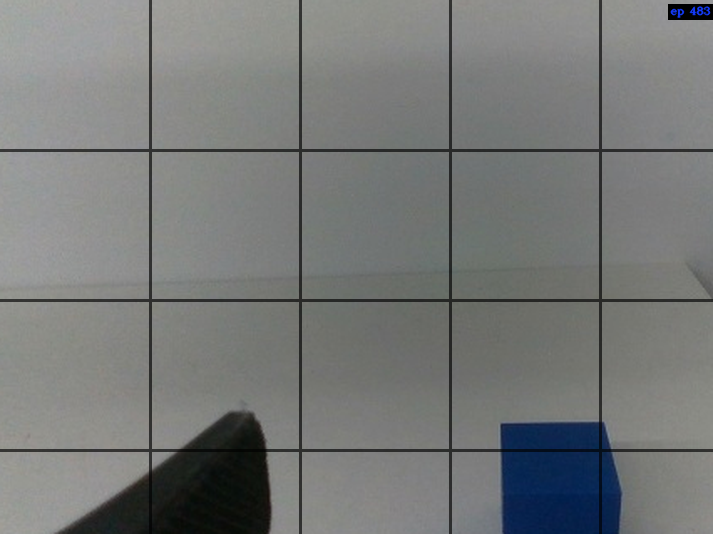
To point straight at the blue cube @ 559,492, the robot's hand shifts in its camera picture down.
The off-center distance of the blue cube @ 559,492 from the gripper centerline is 3.7 centimetres to the right.
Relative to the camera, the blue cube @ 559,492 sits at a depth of 31.5 centimetres.
